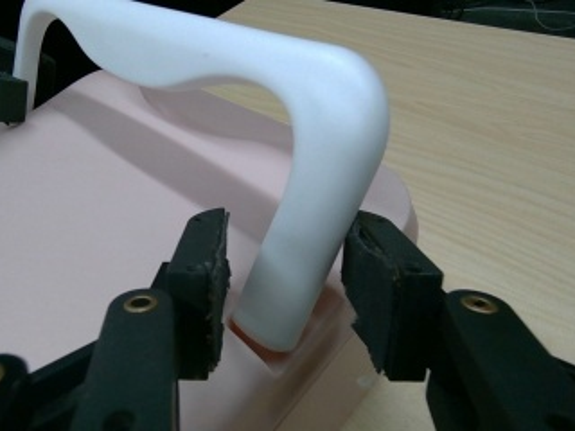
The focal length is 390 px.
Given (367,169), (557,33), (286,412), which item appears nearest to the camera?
(367,169)

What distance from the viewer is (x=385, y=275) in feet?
0.24

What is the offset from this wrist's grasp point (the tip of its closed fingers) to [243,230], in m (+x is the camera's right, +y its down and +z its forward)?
(-0.013, -0.001, 0.020)

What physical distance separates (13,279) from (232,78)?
0.327 feet

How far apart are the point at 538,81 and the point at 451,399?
0.43 m

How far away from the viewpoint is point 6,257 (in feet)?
0.43

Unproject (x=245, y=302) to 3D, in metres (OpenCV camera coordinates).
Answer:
(-0.010, 0.021, 0.095)

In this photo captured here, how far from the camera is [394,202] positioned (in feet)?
0.49

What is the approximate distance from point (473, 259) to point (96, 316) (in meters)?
0.25

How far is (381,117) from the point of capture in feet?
0.25

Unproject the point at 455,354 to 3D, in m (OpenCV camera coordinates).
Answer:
(0.026, 0.022, 0.063)

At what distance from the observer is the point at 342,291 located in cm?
11.1

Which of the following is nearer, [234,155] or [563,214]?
[234,155]

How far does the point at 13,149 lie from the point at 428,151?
0.31 m

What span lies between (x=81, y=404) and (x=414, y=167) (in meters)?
0.34

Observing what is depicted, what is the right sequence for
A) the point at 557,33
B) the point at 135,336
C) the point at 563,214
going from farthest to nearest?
the point at 557,33
the point at 563,214
the point at 135,336

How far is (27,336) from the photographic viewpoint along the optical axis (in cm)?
10.2

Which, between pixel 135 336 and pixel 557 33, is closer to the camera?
pixel 135 336

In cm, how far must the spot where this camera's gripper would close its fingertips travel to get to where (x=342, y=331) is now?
3.2

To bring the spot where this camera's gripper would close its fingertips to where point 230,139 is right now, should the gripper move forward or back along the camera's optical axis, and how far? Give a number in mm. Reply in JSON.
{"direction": "forward", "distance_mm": 61}

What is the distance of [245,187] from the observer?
15.2 centimetres

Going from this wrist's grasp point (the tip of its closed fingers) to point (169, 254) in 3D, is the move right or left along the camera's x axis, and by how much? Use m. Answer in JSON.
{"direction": "left", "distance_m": 0.037}

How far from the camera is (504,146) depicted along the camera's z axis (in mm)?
349

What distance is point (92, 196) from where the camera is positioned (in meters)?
0.15

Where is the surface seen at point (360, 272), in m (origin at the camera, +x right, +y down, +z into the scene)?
(0.015, 0.012, 0.086)

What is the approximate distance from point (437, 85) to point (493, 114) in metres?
0.07

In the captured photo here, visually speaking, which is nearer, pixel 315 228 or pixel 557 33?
pixel 315 228
